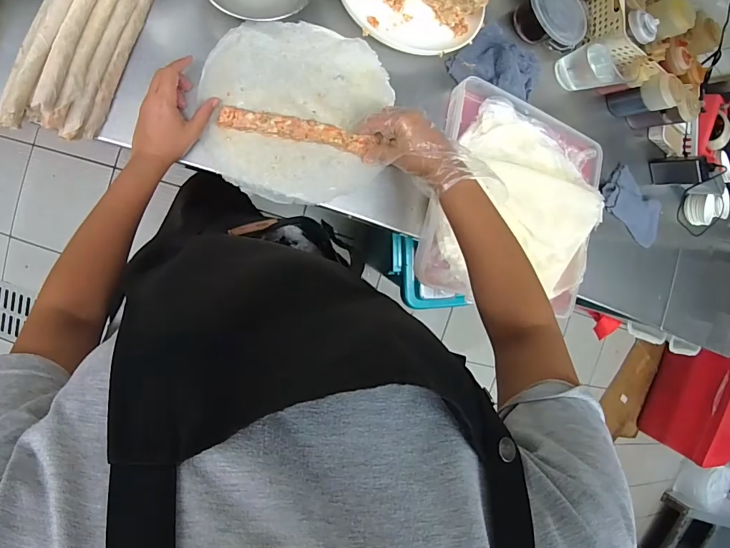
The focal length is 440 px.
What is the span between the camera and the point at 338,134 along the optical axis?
0.535 meters

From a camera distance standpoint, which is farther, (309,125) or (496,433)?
(309,125)

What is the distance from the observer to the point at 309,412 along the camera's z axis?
0.220m

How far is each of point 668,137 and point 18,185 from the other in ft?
5.625

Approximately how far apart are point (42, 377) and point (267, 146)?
388 mm

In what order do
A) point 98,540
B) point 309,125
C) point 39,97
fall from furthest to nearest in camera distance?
point 309,125, point 39,97, point 98,540

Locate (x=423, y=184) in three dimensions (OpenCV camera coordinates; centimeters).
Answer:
(7.2, -10.7, 52.0)

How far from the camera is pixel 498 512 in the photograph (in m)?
0.200

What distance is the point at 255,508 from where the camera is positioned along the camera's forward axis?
0.158 meters

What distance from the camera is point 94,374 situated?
18.5 centimetres

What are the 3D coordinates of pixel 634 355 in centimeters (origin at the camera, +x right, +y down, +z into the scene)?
(143.9, 43.6, 199.3)

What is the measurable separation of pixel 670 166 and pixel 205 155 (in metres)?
0.901

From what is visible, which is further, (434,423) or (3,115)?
(3,115)

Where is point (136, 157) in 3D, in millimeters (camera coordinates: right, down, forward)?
(-254, -130, 433)

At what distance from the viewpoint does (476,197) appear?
47.4 centimetres

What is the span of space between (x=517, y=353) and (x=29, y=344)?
427 mm

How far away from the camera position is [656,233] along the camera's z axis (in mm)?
770

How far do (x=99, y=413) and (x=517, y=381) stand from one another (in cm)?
33.3

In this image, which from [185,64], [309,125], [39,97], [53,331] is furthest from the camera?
[309,125]

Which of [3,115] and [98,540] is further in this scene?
[3,115]

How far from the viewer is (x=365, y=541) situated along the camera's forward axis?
16.0 centimetres

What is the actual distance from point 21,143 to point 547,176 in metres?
1.408

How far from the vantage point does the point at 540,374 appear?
0.369 meters
